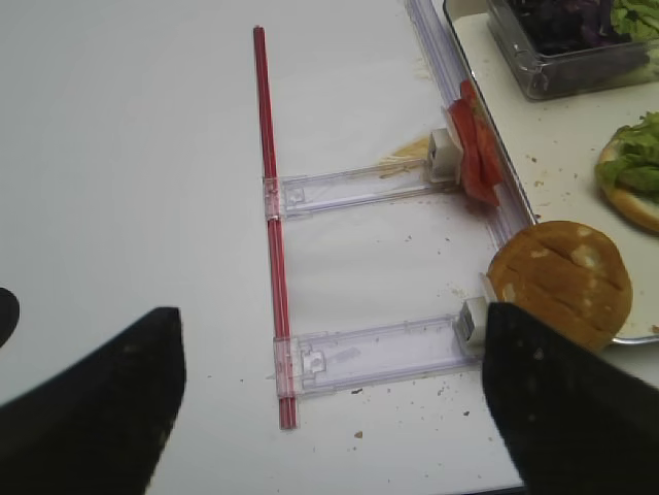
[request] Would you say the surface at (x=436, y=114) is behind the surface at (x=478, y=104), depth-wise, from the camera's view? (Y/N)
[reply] Y
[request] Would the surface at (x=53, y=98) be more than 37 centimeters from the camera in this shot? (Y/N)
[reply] Y
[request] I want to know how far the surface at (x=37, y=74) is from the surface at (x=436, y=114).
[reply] ~40.2 centimeters
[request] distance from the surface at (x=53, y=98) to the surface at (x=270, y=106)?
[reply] My estimate is 21.8 centimeters.
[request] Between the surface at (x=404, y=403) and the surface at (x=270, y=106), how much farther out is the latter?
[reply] The gap is 15.3 centimeters.
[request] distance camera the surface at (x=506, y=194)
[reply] Close to 38.8 centimeters.
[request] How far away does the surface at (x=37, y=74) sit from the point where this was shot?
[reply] It's roughly 51.9 centimeters from the lens.
